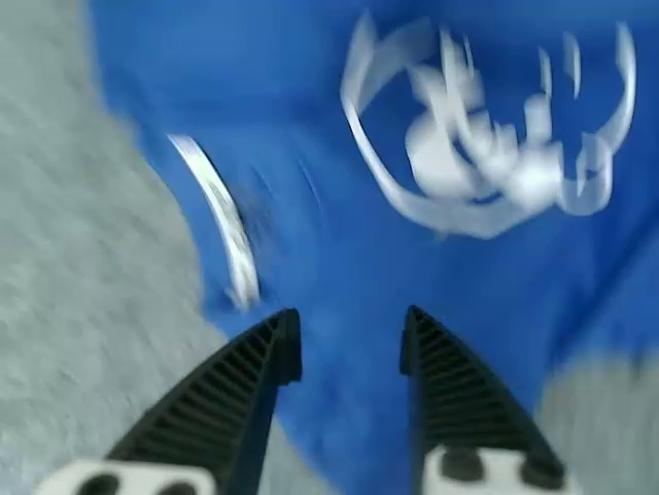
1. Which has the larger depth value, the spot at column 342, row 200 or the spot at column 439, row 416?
The spot at column 342, row 200.
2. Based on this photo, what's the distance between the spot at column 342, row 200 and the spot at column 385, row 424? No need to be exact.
12 cm.
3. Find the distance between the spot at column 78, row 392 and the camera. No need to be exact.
25 cm.
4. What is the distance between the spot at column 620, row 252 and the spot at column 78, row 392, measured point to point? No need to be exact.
29 cm.
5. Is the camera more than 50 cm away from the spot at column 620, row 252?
No.
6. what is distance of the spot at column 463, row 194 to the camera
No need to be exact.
24 cm.
